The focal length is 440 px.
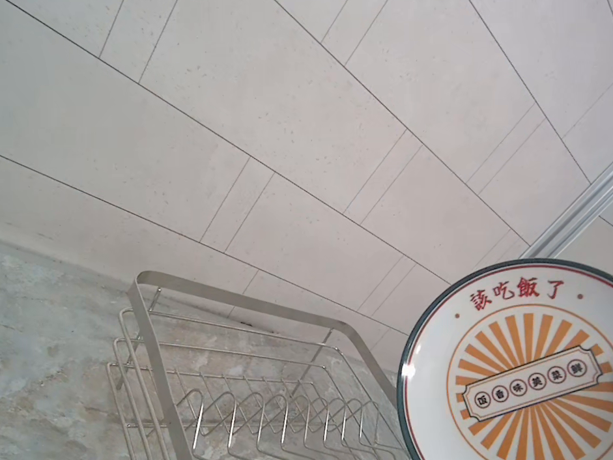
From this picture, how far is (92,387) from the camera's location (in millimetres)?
368

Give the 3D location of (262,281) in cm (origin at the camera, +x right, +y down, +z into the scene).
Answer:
(-6.6, 7.6, 63.7)

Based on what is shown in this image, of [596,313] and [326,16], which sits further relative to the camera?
[326,16]

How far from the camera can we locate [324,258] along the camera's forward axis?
0.66m

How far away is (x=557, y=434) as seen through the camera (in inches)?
10.75

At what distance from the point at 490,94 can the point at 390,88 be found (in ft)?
0.50

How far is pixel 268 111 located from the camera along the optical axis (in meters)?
0.52

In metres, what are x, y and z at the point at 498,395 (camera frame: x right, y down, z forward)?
(0.138, 0.113, 0.299)

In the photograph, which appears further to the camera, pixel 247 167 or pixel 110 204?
pixel 247 167

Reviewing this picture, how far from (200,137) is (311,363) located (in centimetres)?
33.9

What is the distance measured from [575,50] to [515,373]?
48.8 cm

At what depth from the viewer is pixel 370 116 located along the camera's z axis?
0.57 metres

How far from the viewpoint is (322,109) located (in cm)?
53.8

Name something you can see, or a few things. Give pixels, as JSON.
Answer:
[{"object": "otherwise empty dish rack", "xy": [242, 305]}]

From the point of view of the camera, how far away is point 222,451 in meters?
0.40

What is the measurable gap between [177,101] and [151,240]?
157mm

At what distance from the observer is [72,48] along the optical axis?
1.383 feet

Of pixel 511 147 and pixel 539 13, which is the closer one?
pixel 539 13
